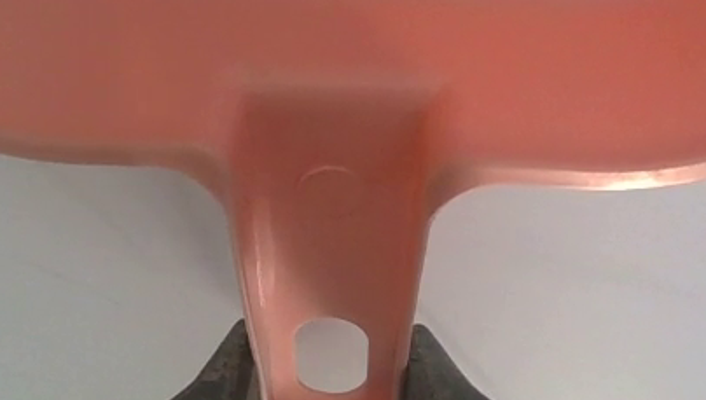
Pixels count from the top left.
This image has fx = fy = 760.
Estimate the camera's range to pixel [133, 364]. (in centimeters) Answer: Around 15 cm.
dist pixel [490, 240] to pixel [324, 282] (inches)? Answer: Around 2 in.
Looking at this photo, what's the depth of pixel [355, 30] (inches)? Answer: Around 4 in.
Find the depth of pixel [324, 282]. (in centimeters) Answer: Around 11 cm.
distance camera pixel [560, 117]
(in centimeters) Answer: Around 10 cm.
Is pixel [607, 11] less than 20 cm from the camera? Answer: Yes.
